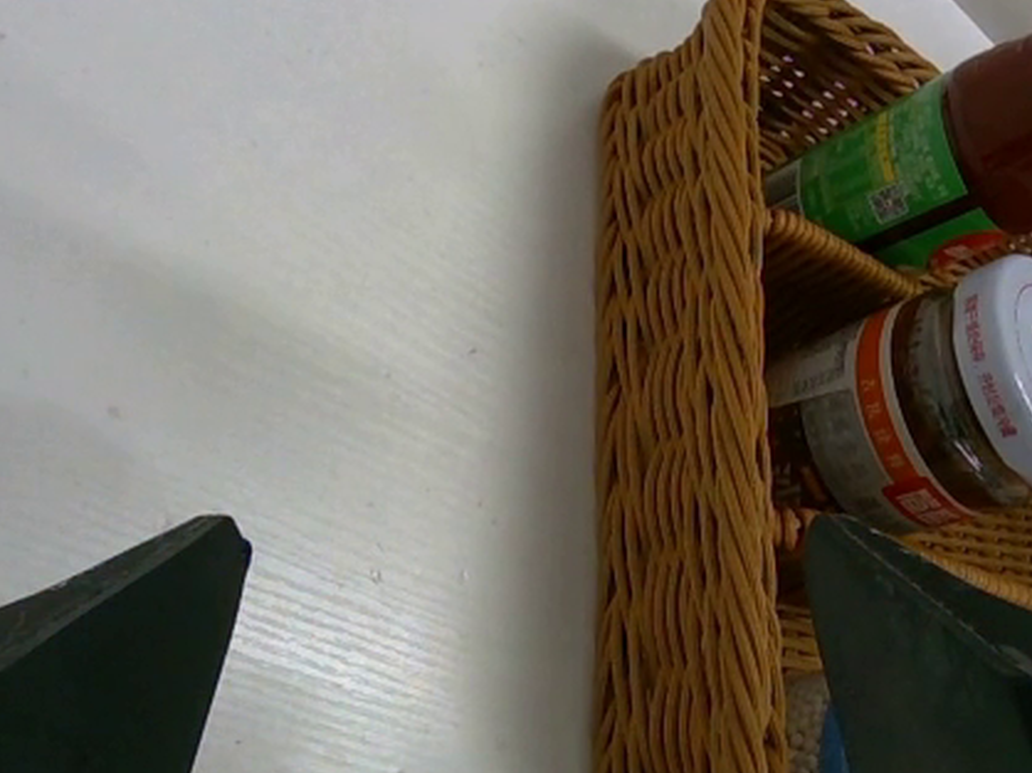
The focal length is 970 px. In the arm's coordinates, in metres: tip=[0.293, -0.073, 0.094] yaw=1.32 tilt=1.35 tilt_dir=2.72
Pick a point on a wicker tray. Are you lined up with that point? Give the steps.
Wicker tray: at (719, 282)
Going straight down, the gripper lands at: (298, 628)
Offset right in the picture ≈ 0.073 m
Offset up in the picture ≈ 0.084 m
Picture right, in the arm's axes = (cos(yaw), sin(yaw)) = (cos(1.32), sin(1.32)) = (0.248, 0.969)
Picture up, in the arm's axes = (-sin(yaw), cos(yaw)) = (-0.969, 0.248)
Move = offset right * picture right + offset up * picture up = 0.073 * (0.248, 0.969) + 0.084 * (-0.969, 0.248) = (-0.063, 0.092) m
New position = tip + move = (0.293, -0.073) + (-0.063, 0.092) = (0.230, 0.019) m
Length of the move = sqrt((-0.063)^2 + 0.092^2) = 0.112 m
Lined up (within 0.02 m)? 0.112 >= 0.02, so no
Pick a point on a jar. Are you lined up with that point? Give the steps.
Jar: at (966, 403)
Going straight down, the gripper lands at: (298, 628)
Offset right in the picture ≈ 0.122 m
Offset up in the picture ≈ 0.053 m
Picture right, in the arm's axes = (cos(yaw), sin(yaw)) = (cos(1.32), sin(1.32)) = (0.248, 0.969)
Picture up, in the arm's axes = (-sin(yaw), cos(yaw)) = (-0.969, 0.248)
Move = offset right * picture right + offset up * picture up = 0.122 * (0.248, 0.969) + 0.053 * (-0.969, 0.248) = (-0.021, 0.131) m
New position = tip + move = (0.293, -0.073) + (-0.021, 0.131) = (0.272, 0.058) m
Length of the move = sqrt((-0.021)^2 + 0.131^2) = 0.133 m
Lined up (within 0.02 m)? 0.133 >= 0.02, so no
